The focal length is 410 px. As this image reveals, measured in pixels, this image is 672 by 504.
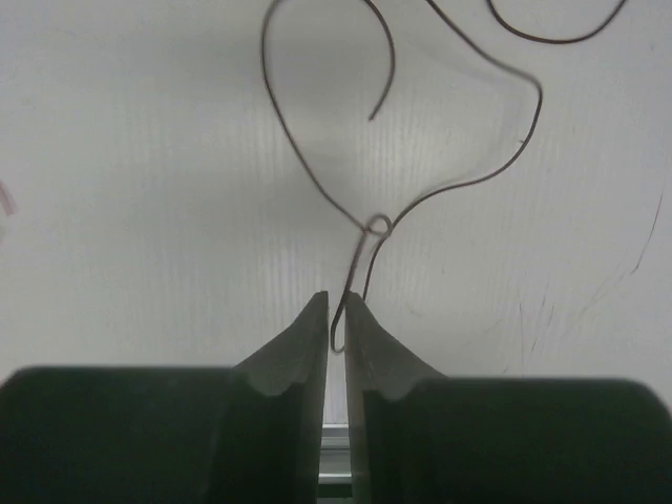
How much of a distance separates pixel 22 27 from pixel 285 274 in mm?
179

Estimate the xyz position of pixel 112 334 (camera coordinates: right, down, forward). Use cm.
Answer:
(-13.9, 5.1, 25.1)

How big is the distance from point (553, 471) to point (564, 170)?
9.06 inches

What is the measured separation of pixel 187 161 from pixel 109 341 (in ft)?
0.41

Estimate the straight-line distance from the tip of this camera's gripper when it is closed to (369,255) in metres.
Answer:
0.09

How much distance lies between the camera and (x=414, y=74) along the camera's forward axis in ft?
0.68

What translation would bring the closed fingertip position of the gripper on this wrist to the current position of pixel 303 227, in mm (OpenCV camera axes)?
(-17, -31, 82)

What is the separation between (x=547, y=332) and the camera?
0.25 metres

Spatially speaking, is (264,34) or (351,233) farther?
(351,233)

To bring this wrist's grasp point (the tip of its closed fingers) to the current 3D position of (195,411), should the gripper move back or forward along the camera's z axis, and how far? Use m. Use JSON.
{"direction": "back", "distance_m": 0.113}

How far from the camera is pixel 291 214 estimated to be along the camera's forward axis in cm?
23.0

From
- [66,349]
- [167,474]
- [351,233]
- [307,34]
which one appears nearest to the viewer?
[167,474]

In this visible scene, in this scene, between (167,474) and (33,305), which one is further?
(33,305)

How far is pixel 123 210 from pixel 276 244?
88 mm

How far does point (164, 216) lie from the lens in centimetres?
23.1

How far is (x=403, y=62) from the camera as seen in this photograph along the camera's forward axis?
0.20 m

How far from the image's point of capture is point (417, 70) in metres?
0.21

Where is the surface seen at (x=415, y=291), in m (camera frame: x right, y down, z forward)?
(0.046, 0.023, 0.242)

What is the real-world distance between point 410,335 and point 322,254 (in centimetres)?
7.5

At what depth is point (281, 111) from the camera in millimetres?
211

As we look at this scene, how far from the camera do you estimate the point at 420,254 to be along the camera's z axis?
23.5 centimetres

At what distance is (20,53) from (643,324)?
38.1 centimetres

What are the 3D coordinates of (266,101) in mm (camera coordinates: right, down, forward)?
(-36, -77, 210)

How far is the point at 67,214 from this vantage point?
0.23 m

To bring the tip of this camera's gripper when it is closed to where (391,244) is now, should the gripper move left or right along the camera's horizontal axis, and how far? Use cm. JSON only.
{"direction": "right", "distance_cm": 3.2}

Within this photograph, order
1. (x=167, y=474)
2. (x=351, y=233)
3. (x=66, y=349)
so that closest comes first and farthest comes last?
1. (x=167, y=474)
2. (x=351, y=233)
3. (x=66, y=349)

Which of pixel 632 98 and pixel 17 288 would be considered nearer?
pixel 632 98
